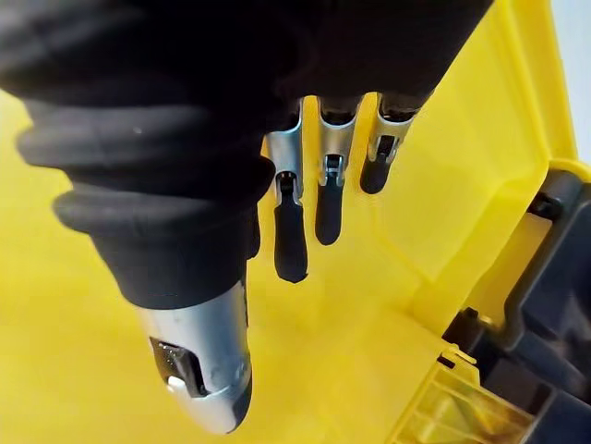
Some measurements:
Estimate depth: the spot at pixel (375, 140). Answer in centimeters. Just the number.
13.0
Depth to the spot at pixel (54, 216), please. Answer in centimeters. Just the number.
10.9
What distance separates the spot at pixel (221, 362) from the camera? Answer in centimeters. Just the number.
7.0
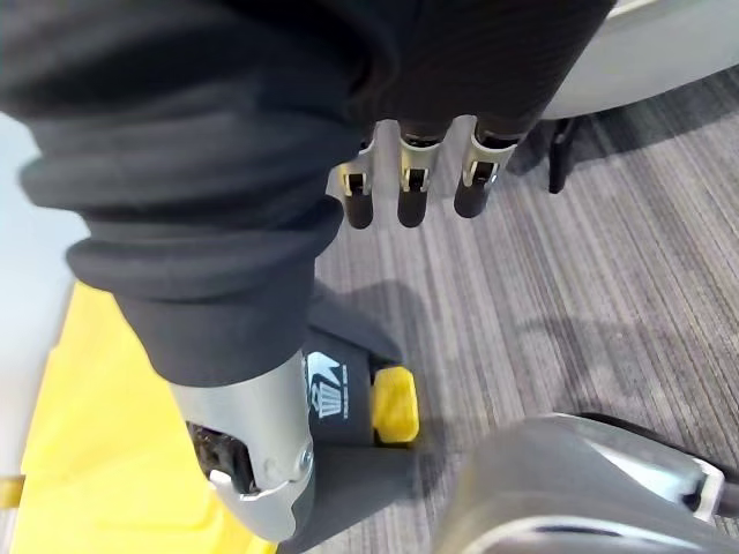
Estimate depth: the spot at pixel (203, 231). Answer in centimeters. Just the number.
4.9
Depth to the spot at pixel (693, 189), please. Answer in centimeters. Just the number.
51.5
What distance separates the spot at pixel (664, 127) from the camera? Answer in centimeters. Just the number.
56.4
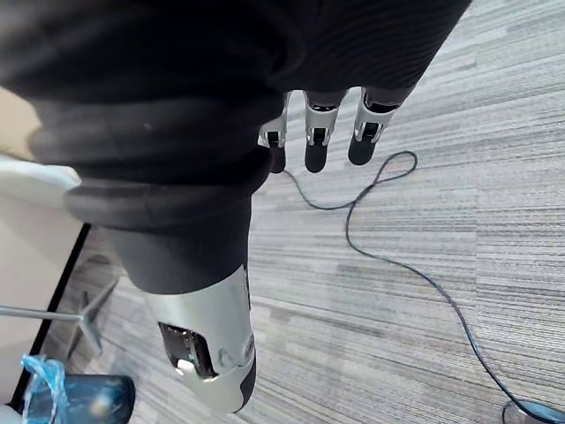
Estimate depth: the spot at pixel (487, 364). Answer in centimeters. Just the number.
47.6
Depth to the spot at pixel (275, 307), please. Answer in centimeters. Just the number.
75.7
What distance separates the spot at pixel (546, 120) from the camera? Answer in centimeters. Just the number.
55.3
